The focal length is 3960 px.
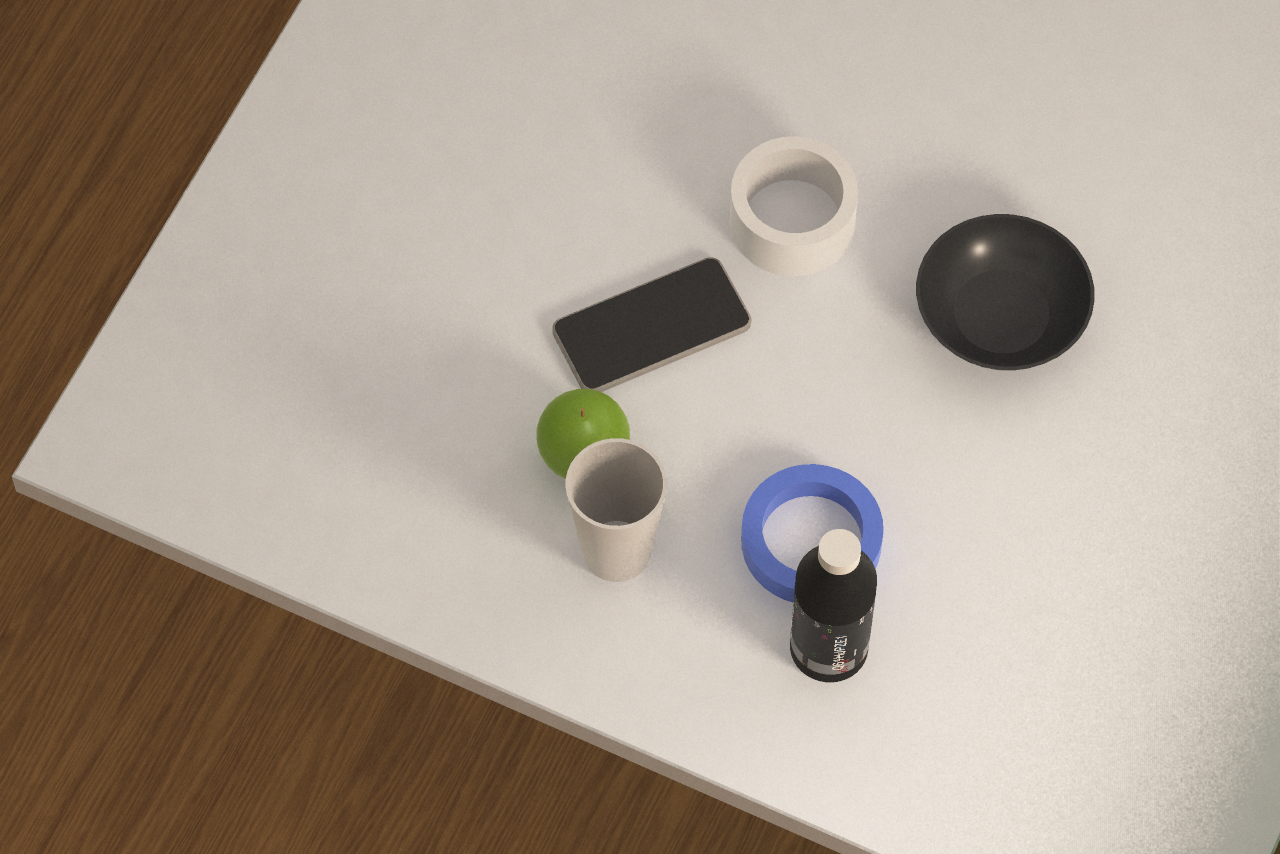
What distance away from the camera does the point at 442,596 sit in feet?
9.768

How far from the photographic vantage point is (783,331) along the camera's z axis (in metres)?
3.081

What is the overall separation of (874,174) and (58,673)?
100.0 cm

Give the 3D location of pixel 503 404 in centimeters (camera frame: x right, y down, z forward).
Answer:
(-10.5, -1.7, 305.1)

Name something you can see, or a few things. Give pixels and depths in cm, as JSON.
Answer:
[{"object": "phone", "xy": [651, 325], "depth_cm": 307.3}]

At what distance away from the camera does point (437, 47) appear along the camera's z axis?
319.8cm

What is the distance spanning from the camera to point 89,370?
3064mm

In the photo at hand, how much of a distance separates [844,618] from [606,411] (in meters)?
0.265

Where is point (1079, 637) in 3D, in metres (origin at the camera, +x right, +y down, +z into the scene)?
(0.328, 0.157, 2.963)

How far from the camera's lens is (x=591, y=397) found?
298.5 centimetres

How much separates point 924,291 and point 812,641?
1.076 feet

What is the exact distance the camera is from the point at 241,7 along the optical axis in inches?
158.10

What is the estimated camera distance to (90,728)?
3657 millimetres

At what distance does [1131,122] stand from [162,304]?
30.82 inches

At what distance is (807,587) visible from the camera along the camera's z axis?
2.838m
